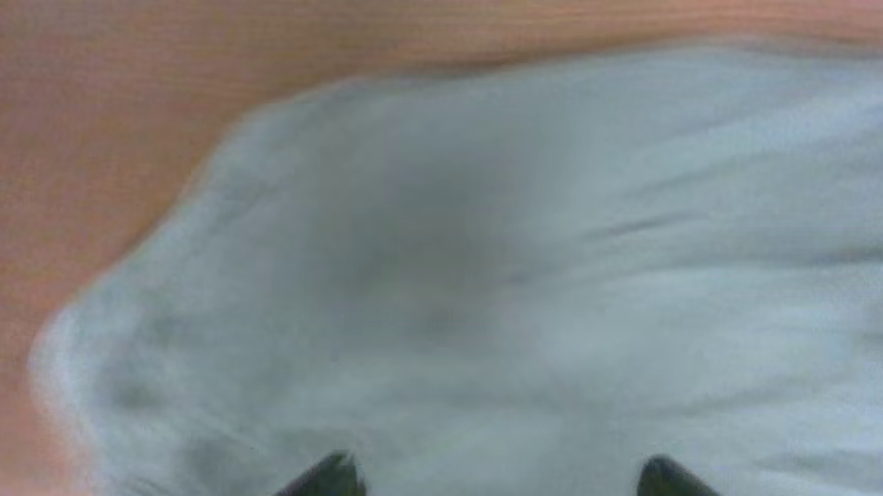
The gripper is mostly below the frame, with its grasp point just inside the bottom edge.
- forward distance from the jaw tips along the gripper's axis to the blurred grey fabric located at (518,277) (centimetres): 12.8
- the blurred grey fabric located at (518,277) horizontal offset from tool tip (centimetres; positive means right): +0.8
